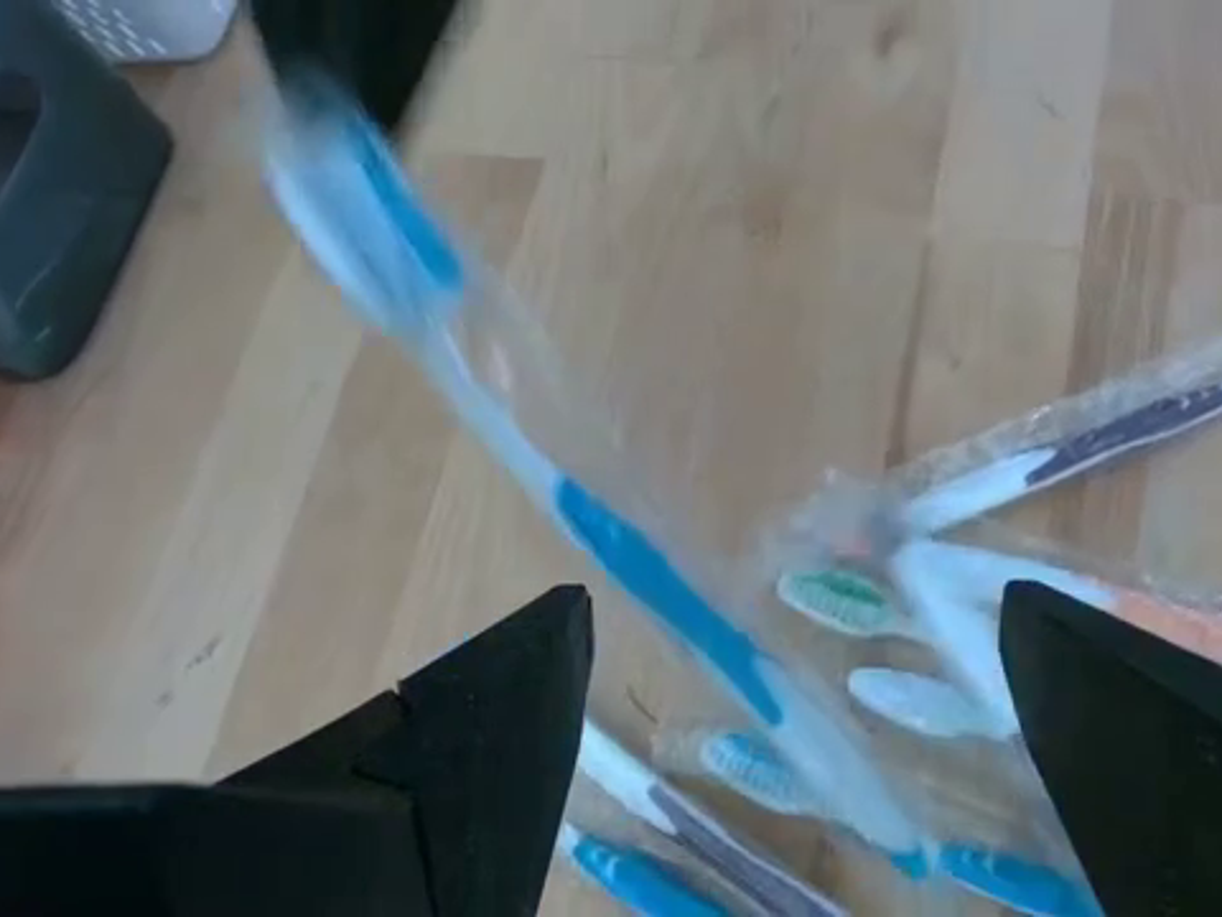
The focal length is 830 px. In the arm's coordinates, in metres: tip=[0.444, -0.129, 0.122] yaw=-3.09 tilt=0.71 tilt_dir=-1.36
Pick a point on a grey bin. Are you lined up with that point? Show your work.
Grey bin: pixel (31, 143)
Going straight down, the gripper lands at: (813, 693)
Gap right in the picture ≈ -0.257 m
Gap up in the picture ≈ 0.180 m
Picture right, in the arm's axes = (cos(yaw), sin(yaw)) = (cos(-3.09), sin(-3.09)) = (-0.999, -0.052)
Picture up, in the arm's axes = (-sin(yaw), cos(yaw)) = (0.052, -0.999)
Move = gap right × picture right + gap up × picture up = -0.257 × (-0.999, -0.052) + 0.180 × (0.052, -0.999) = (0.266, -0.166) m
New position = tip + move = (0.444, -0.129) + (0.266, -0.166) = (0.710, -0.295) m
Distance to move = √(0.266² + (-0.166)²) = 0.314 m
Lined up (within 0.02 m)? 0.314 ≥ 0.02, so no
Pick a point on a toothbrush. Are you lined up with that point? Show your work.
Toothbrush: pixel (337, 179)
Going straight down, the gripper lands at: (813, 693)
Gap right in the picture ≈ -0.063 m
Gap up in the picture ≈ 0.060 m
Picture right, in the arm's axes = (cos(yaw), sin(yaw)) = (cos(-3.09), sin(-3.09)) = (-0.999, -0.052)
Picture up, in the arm's axes = (-sin(yaw), cos(yaw)) = (0.052, -0.999)
Move = gap right × picture right + gap up × picture up = -0.063 × (-0.999, -0.052) + 0.060 × (0.052, -0.999) = (0.066, -0.057) m
New position = tip + move = (0.444, -0.129) + (0.066, -0.057) = (0.510, -0.186) m
Distance to move = √(0.066² + (-0.057)²) = 0.087 m
Lined up (within 0.02 m)? 0.087 ≥ 0.02, so no
